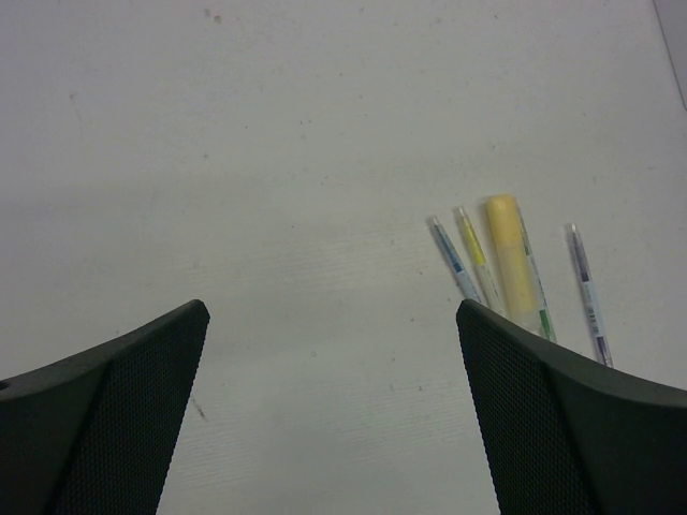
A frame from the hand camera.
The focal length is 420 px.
In this image, is point (32, 76) over 27 cm away from the camera?
Answer:
yes
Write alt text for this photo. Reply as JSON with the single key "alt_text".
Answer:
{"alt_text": "Several slim writing tools and a thicker yellow one lie on a pale, speckled surface, with two dark gripper fingers in the foreground."}
Point (88, 109) nearer to the lens than point (165, 361)?
Answer:
no
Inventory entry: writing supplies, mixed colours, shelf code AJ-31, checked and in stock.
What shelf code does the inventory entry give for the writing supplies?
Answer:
The shelf code for the writing supplies is AJ-31.
Camera-to-yellow marker seen at (511, 268) range?
Answer:
~35.2 cm
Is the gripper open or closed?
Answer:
Open
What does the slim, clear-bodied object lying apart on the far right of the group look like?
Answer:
A pen
